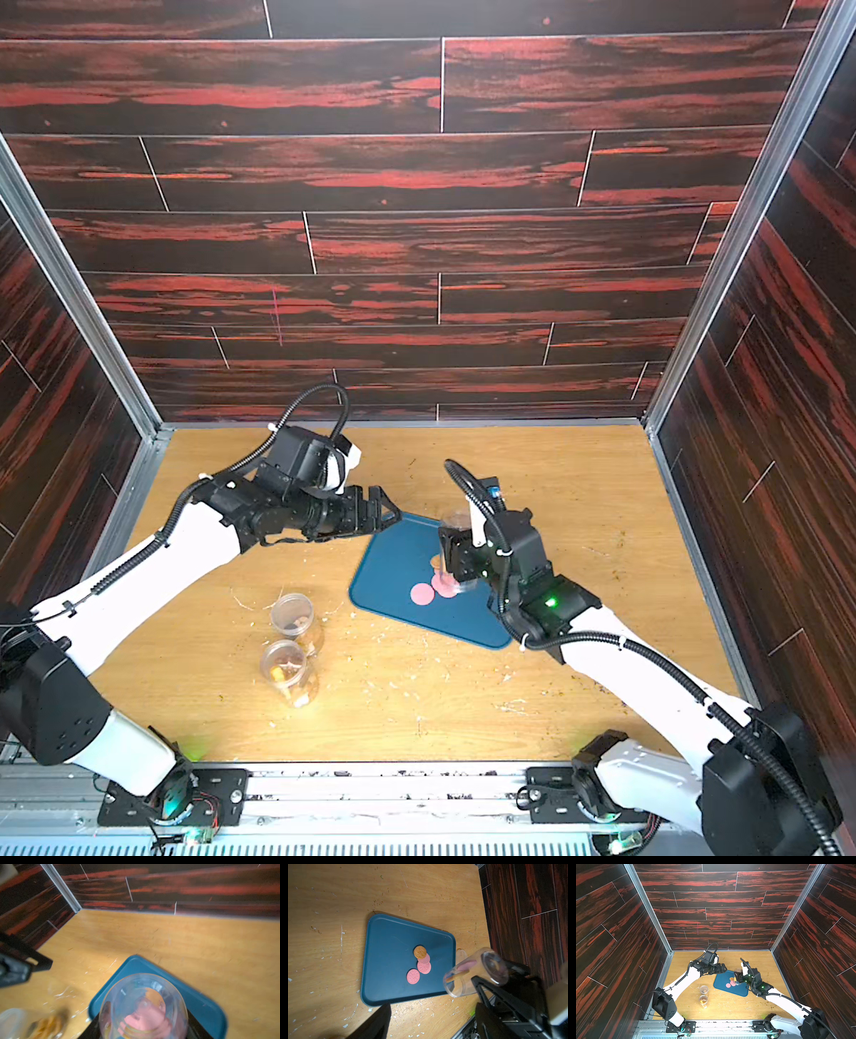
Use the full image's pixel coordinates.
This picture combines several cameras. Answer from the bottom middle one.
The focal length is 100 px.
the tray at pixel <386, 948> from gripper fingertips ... 22.0 centimeters
